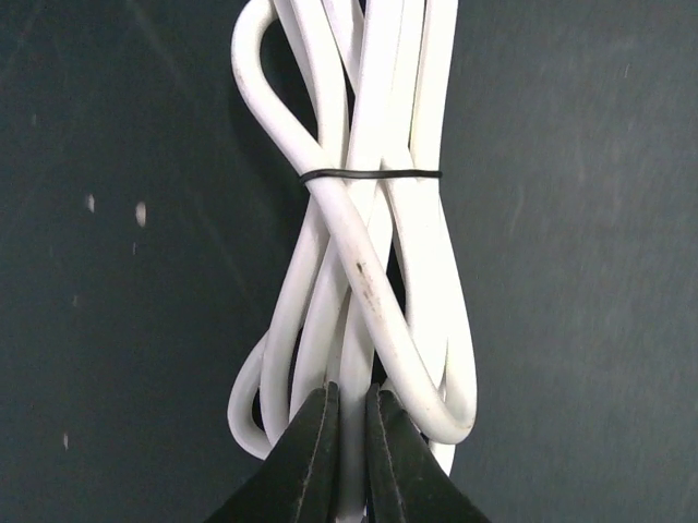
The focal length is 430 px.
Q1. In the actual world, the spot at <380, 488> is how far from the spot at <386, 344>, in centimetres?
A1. 2.6 cm

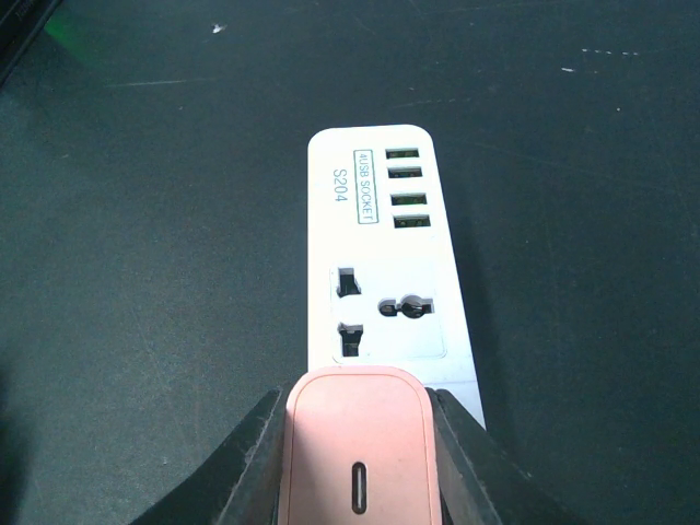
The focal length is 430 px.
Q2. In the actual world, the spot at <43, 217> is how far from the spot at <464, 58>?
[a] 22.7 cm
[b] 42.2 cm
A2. a

